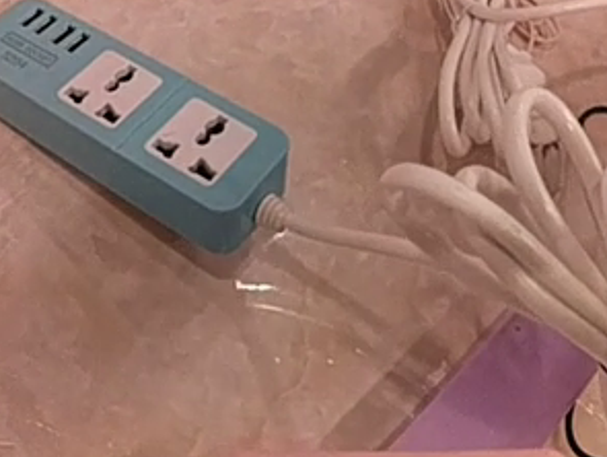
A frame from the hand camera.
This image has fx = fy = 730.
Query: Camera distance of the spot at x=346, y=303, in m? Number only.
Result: 0.333
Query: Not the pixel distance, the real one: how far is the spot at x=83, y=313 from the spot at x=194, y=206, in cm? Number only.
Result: 6.8
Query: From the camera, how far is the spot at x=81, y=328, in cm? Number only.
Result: 29.5
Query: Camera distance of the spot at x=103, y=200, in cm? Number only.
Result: 32.3
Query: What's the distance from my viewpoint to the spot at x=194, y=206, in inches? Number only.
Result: 11.3
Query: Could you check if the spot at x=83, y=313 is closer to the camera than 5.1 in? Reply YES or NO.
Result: NO
